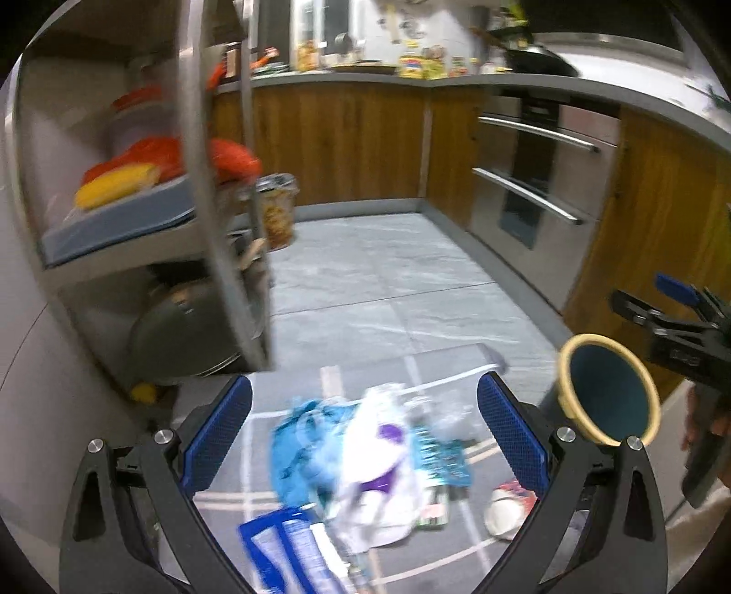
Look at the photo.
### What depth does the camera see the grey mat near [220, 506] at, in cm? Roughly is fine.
23 centimeters

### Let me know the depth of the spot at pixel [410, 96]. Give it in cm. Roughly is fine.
115 centimeters

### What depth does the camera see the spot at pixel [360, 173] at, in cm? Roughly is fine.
138 centimeters

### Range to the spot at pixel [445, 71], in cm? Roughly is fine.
128 centimeters

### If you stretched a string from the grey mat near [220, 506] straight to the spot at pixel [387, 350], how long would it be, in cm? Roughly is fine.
59 centimeters

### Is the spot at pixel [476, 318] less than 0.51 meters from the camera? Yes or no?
no

